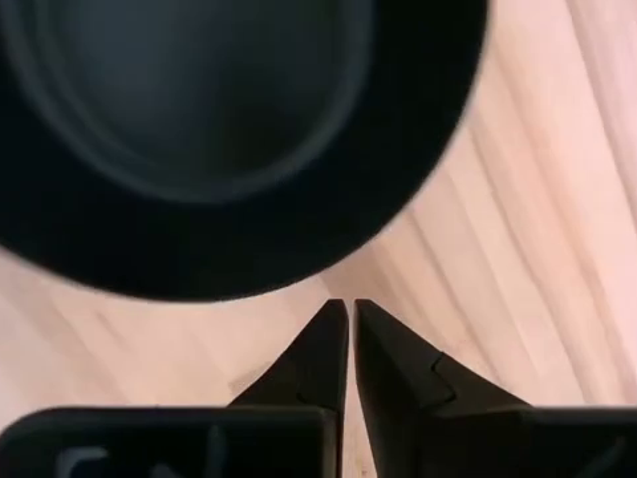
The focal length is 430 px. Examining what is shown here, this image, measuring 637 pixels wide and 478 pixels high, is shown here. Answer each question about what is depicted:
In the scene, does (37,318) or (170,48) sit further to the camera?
(37,318)

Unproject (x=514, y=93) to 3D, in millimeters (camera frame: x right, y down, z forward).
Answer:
(85, -63, 187)

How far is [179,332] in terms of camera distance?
201 mm

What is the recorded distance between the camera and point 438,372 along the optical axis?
0.225 feet

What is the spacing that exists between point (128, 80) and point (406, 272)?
143 mm

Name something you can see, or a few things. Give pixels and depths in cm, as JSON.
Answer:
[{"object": "black bowl", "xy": [198, 133], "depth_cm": 17.2}]

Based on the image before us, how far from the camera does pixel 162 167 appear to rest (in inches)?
6.83

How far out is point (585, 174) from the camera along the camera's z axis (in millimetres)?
198

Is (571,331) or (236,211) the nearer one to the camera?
(236,211)

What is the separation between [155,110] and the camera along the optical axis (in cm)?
16.8

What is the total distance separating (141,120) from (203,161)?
28mm

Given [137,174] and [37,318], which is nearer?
[137,174]

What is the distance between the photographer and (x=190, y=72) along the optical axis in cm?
16.6

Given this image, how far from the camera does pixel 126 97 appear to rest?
0.166 m

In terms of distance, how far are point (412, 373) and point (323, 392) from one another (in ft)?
0.050

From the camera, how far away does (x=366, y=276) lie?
20.1 cm

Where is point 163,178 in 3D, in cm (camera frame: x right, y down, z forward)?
(-6.2, -2.4, 17.4)

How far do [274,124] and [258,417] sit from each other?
15.3cm
